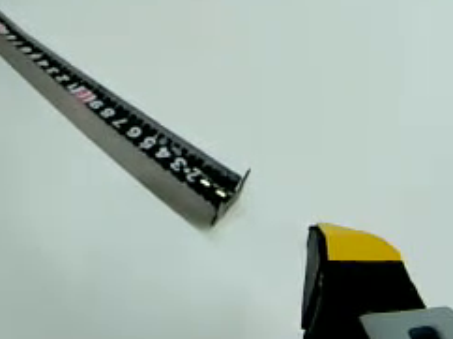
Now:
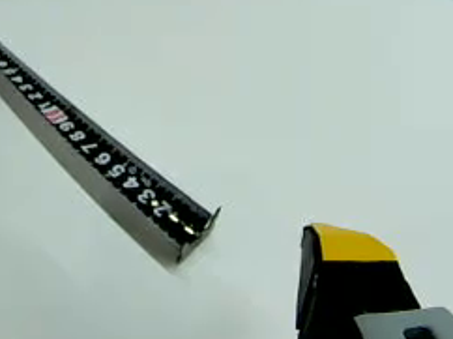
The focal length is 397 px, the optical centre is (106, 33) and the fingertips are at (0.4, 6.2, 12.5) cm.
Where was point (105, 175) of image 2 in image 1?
[138, 147]
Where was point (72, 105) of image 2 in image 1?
[99, 85]
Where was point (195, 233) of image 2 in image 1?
[227, 196]
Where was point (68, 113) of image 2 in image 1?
[96, 92]
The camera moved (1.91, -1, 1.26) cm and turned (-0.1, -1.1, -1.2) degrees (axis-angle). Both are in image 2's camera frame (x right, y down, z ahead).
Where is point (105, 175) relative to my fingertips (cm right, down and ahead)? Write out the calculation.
Match in image 1: (138, 147)
Lens distortion: small
Without the rotation = (138, 147) rotated by (0.1, 1.1, 1.2) degrees = (143, 147)
Disparity in x = 143 − 105 = 38 px
Pixels from centre = 143 − 106 = 37 px
Depth = (focal length × move right − pixels from centre × move ahead) / disparity = (397 × 1.91 − 37 × 1.26) / 38 = (758.27 − 46.62) / 38 = 711.65 / 38 = 18.7 cm
Right of the camera ≈ -0.1 cm
Down from the camera ≈ 7.0 cm
Offset = (right, down, depth) − fingertips = (-0.1, 7.0, 18.7) − (0.4, 6.2, 12.5) = (-0.5, 0.8, 6.2) cm
Would the fingertips close on that exact spot? no
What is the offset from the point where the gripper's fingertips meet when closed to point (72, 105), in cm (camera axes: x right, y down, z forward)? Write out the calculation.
Match in image 1: (99, 85)
Lens distortion: small
Without the rotation = (99, 85) rotated by (0.1, 1.1, 1.2) degrees = (106, 84)
Disparity in x = 106 − 72 = 34 px
Pixels from centre = 106 − 106 = 0 px
Depth = (focal length × move right − pixels from centre × move ahead) / disparity = (397 × 1.91 − 0 × 1.26) / 34 = (758.27 − 0) / 34 = 758.27 / 34 = 22.3 cm
Right of the camera = (x − centre x) × depth / focal length = (72 − 106) × 22.3 / 397 = -1.9 cm
Down from the camera = (y − centre y) × depth / focal length = (105 − 33) × 22.3 / 397 = 4.0 cm
Offset = (right, down, depth) − fingertips = (-1.9, 4.0, 22.3) − (0.4, 6.2, 12.5) = (-2.3, -2.2, 9.8) cm
Would the fingertips close on that exact spot? no
